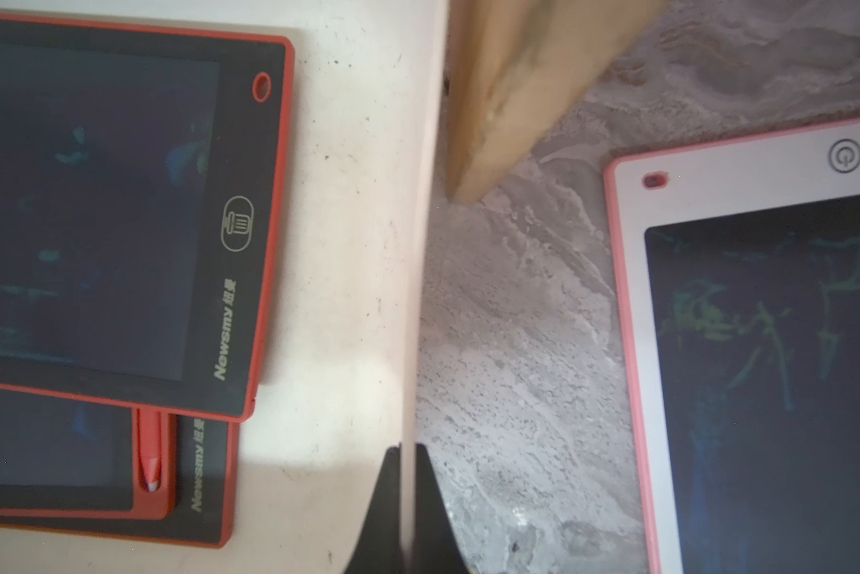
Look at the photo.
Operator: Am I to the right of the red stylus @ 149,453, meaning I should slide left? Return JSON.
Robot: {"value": true}
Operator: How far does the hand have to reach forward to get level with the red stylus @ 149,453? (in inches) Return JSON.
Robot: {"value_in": 1.0}
